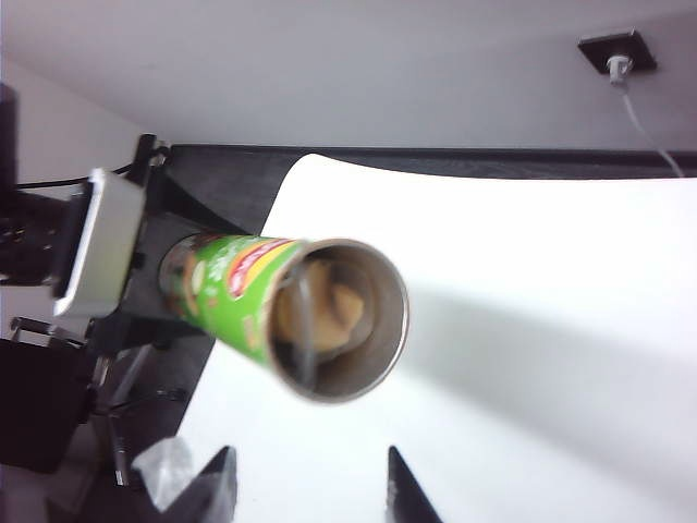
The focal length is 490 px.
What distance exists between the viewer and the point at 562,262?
0.34 m

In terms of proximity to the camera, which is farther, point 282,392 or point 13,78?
point 13,78

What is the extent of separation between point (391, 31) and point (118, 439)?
1.88 metres

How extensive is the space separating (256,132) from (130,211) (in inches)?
74.76

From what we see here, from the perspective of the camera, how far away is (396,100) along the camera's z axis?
1.20m

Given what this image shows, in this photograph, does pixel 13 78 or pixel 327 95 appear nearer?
pixel 327 95

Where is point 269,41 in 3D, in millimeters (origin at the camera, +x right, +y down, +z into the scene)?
(-200, -512, 1168)

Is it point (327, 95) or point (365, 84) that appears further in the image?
point (327, 95)

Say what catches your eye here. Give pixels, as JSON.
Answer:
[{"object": "transparent container", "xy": [328, 316]}]

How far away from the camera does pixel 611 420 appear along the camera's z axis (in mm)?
282

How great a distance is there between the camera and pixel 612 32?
0.69 metres

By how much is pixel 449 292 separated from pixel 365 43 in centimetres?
75.4

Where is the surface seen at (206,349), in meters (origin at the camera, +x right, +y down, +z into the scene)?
(-0.590, 0.355, 1.972)

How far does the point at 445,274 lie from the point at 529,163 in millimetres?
888

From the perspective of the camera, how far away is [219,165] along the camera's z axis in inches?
99.34

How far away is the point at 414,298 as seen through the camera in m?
0.42

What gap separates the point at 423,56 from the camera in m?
0.96

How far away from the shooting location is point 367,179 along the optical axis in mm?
537
